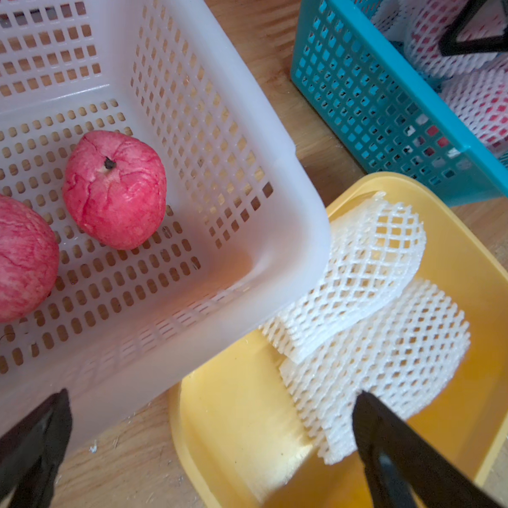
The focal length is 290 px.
Along the approach direction, how far must the gripper still advance to reach the teal basket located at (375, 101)?
about 197 mm

Is the gripper to the left of the yellow tray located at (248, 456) in the image?
yep

If the end effector travels 39 mm straight along where it's pointed, does it stop short of the yellow tray?
yep

Give the vertical distance between the gripper's pointing direction and the yellow tray in the hand-mounted camera view.
121 mm down

